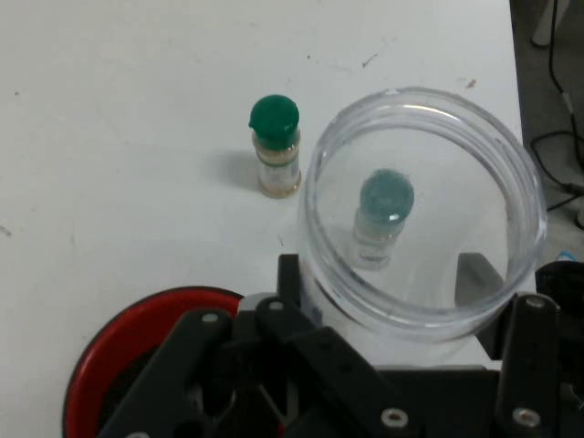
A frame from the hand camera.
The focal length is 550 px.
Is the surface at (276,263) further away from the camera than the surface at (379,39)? Nope.
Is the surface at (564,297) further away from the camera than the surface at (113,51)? Yep.
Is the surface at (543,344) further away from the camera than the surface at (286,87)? Nope.
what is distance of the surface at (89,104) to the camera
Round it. About 54 cm.
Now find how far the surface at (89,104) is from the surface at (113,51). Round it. About 7 cm.
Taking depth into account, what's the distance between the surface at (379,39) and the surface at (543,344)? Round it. About 49 cm.
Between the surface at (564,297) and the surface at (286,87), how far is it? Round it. About 59 cm.
